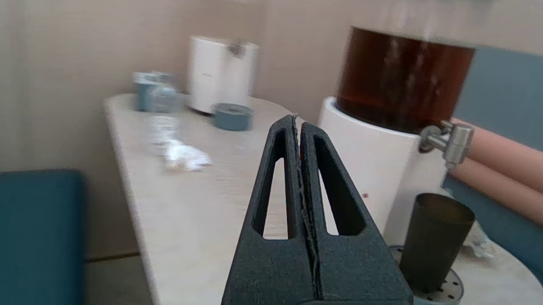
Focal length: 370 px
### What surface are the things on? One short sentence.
They are on a long, pale tabletop with a rounded end.

### Does the camera see the point seen at (434, 243) from a shorter distance than the spot at (322, 9)? (Y/N)
Y

### From where the camera stands, is the spot at (180, 158) or the spot at (529, 154) closer?
Going with the spot at (180, 158).

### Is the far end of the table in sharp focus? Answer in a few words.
No, it's blurry.

### Tell me the distance from the viewpoint to the spot at (511, 178). Give it in m.
1.38 m.

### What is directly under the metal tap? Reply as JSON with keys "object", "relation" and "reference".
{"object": "dark cup", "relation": "under", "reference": "metal tap"}

